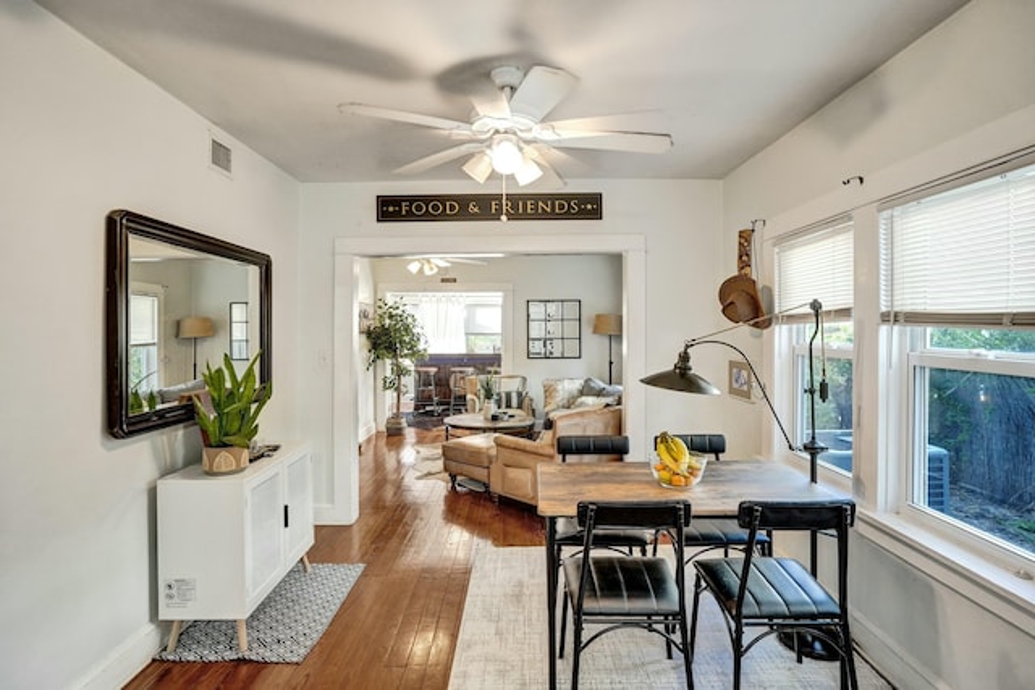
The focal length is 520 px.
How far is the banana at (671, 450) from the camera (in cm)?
234.2
